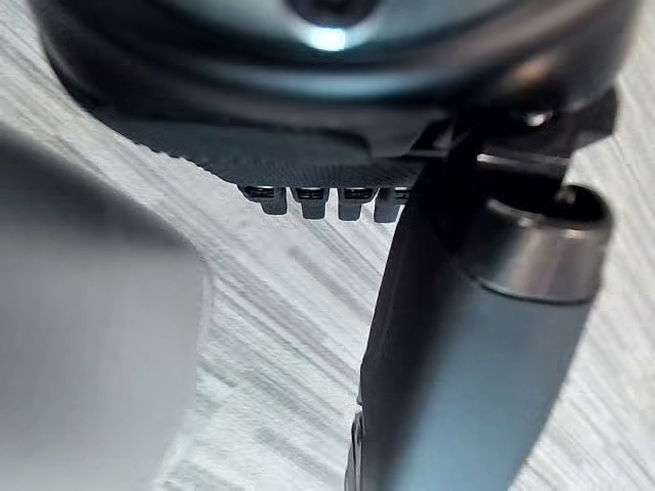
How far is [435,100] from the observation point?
4.1 centimetres

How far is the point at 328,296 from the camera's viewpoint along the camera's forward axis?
0.665m

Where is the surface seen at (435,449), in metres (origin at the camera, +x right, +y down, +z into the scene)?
(0.014, 0.027, 0.044)

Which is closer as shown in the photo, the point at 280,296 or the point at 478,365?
the point at 478,365

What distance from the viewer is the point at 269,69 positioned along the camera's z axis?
40 millimetres

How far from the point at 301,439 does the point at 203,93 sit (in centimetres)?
71.7

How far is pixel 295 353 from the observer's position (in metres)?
0.635

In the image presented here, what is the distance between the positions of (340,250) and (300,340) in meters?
0.212

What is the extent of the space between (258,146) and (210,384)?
24.27 inches

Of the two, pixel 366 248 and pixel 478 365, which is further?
pixel 366 248

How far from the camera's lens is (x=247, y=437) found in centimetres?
59.6

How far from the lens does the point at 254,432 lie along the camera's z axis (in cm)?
60.1

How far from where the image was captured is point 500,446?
1.72 inches

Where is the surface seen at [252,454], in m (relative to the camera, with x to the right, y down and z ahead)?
(-0.173, 0.380, 0.599)

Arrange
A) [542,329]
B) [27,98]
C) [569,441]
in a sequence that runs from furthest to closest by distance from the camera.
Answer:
[569,441] → [27,98] → [542,329]

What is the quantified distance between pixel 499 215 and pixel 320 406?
70.0 cm

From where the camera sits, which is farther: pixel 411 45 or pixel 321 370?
pixel 321 370

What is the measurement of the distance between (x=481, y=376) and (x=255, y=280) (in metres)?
0.596

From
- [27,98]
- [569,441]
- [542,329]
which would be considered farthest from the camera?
[569,441]

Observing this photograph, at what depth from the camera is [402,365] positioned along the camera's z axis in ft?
0.142

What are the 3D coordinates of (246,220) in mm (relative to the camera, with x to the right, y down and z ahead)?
(-186, -81, 600)

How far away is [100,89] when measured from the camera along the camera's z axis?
1.81 inches

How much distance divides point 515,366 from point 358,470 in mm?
47
